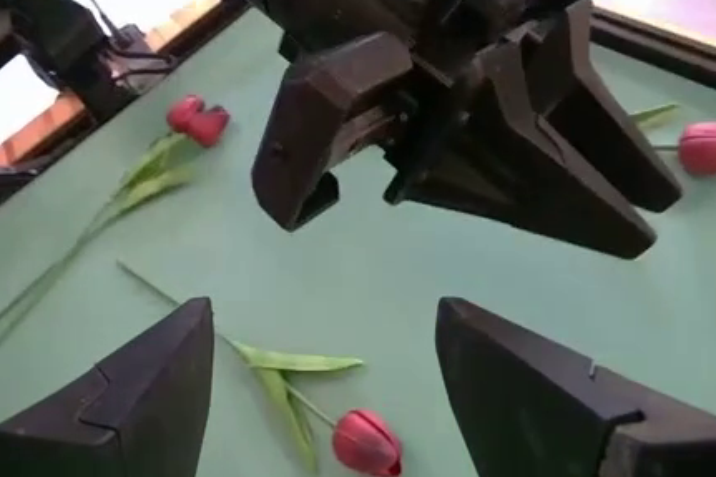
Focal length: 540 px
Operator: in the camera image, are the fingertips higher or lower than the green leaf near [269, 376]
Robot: The fingertips are higher in the camera image.
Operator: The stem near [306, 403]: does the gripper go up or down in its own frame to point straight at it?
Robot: For pointing at the stem near [306, 403], the required vertical shift in the gripper frame is down.
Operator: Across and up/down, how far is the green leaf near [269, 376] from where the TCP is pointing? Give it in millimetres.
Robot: The move is 23 millimeters left and 179 millimeters down.
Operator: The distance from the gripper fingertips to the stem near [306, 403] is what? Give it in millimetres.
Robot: I'd put it at 278 millimeters.
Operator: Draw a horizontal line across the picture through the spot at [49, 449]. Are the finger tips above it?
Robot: Yes.
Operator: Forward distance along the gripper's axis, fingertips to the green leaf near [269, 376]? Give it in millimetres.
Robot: The green leaf near [269, 376]: 228 millimeters.
